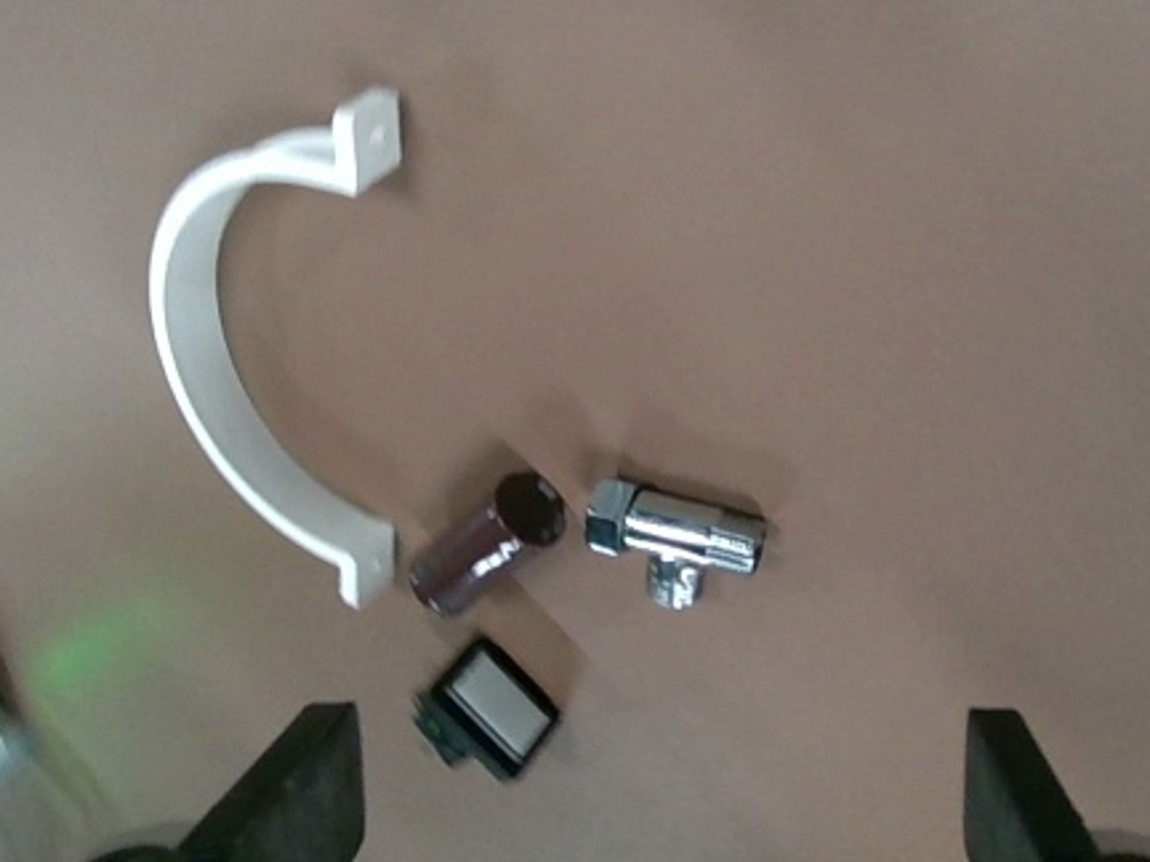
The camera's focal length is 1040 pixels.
Which way should the camera turn, right or left, for the white curved clip at (227, 365) to still be visible after whatever is at the centre of the current view has left the frame?
left
Would 'it's to the left of the dark cylinder at (483, 538)' be a correct hint for locating the white curved clip at (227, 365) in this photo?
yes
If the dark cylinder at (483, 538) got shoved away from the metal fitting at (677, 530), would it move to the right from the camera's view?
no
